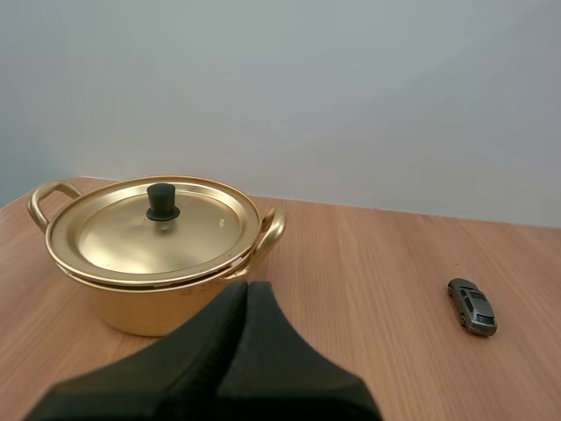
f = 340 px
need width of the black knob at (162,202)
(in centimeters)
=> around 2.0 cm
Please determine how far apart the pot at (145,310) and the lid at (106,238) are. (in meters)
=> around 0.065 m
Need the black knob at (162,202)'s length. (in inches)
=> around 1.2 in
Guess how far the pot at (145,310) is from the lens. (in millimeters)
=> around 244 mm
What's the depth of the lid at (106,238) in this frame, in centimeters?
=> around 26.1 cm
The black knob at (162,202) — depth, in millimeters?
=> around 274 mm
